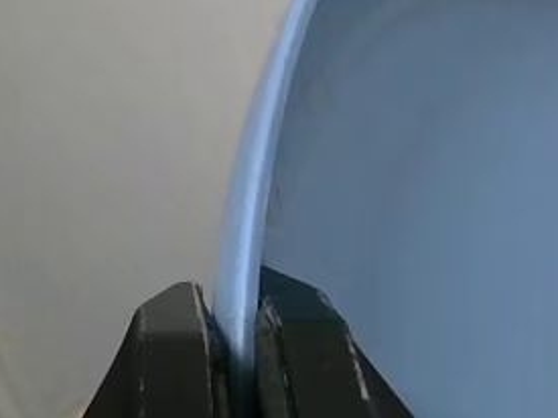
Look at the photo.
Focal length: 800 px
Operator: How far do you reckon pixel (x=423, y=238) is from pixel (x=289, y=305), in centimetres? Reply in plain English.
Robot: From pixel (x=423, y=238) to pixel (x=289, y=305) it is 5.9 centimetres.
Operator: Pixel (x=439, y=43) — depth, in centimetres? Reply in plain English.
Robot: The camera sees pixel (x=439, y=43) at a depth of 14.5 centimetres.
Operator: How far away does pixel (x=423, y=238) sit from the point where this was shot, in centimetres? Reply in plain English.
Robot: Relative to the camera, pixel (x=423, y=238) sits at a depth of 13.4 centimetres.
Operator: Let me know the depth of pixel (x=504, y=370). (in centimetres) Reply in plain English.
Robot: Looking through the camera, pixel (x=504, y=370) is about 14.0 centimetres away.
Operator: distance from camera to pixel (x=386, y=183), in centimetres? Reply in plain English.
Robot: Pixel (x=386, y=183) has a depth from the camera of 13.1 centimetres.
Operator: Pixel (x=540, y=266) or pixel (x=289, y=305), which one's closer? Reply in plain English.
Robot: Between pixel (x=540, y=266) and pixel (x=289, y=305), the nearer to the camera turns out to be pixel (x=289, y=305).
